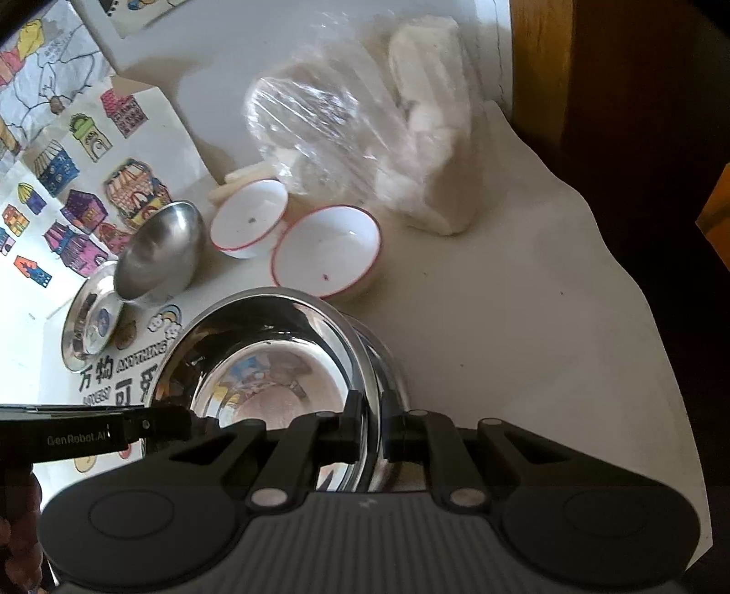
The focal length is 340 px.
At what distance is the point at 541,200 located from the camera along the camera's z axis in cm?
25.5

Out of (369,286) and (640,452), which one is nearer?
(640,452)

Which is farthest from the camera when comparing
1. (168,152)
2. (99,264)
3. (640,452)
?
(99,264)

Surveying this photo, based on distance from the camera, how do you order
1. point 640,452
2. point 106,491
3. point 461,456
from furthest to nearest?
point 640,452 > point 461,456 > point 106,491

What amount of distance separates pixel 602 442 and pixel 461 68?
0.912ft

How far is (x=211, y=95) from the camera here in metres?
0.259

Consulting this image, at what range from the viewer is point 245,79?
0.257 meters

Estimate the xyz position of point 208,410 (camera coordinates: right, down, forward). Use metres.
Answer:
(-0.100, 0.058, 0.188)

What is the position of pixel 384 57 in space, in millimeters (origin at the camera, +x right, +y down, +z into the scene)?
(11, -188, 191)

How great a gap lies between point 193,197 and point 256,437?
0.364 meters

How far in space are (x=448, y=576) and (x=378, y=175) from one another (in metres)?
0.248

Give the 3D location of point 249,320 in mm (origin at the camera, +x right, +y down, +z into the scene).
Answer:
(-70, 2, 188)

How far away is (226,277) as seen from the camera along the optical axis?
310 mm

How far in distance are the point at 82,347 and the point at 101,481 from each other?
43.2cm

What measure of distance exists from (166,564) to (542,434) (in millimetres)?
212

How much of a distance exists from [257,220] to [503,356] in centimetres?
26.6

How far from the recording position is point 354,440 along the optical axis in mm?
92

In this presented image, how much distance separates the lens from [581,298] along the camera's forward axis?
0.214 metres

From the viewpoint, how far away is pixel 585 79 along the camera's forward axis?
0.636 feet

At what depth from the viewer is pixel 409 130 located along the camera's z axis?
201 mm

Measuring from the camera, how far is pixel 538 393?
0.650 feet

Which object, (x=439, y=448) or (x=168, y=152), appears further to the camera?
(x=168, y=152)

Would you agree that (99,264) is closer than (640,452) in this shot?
No
